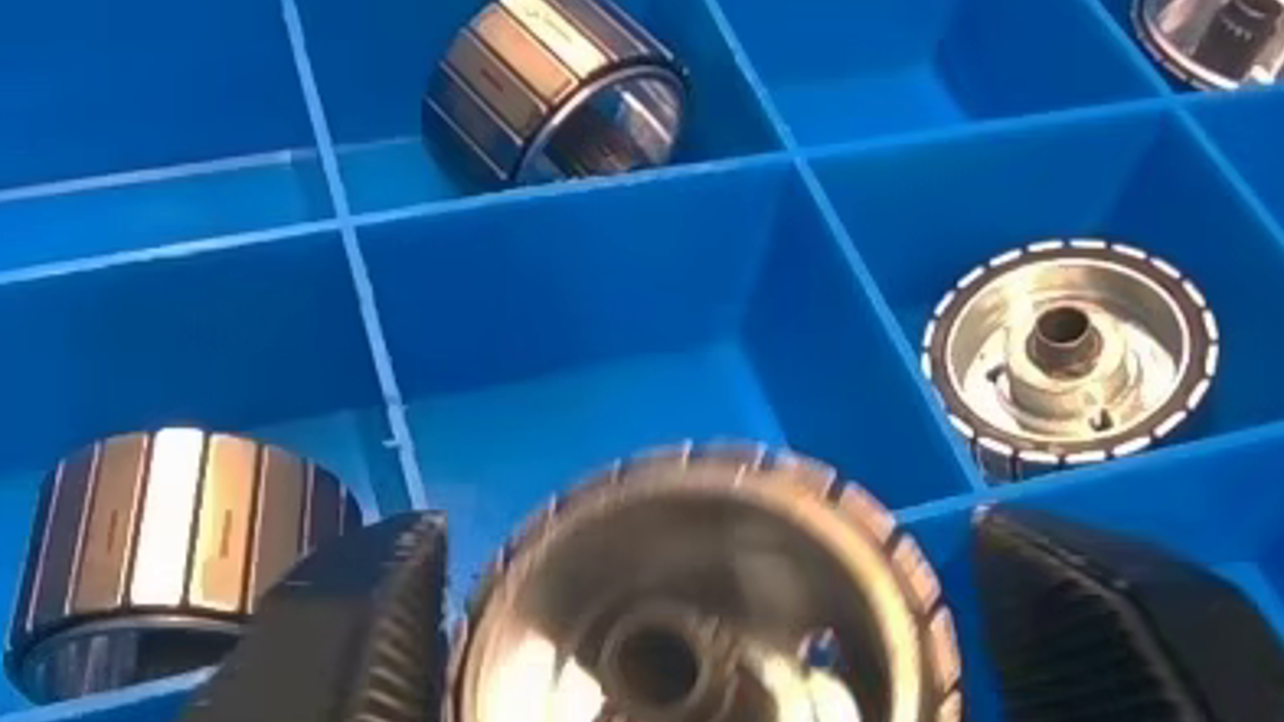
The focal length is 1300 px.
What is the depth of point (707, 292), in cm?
17.6
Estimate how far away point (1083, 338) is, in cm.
16.2
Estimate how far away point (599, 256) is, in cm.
16.4
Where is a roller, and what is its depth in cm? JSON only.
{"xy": [707, 710], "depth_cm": 9.6}
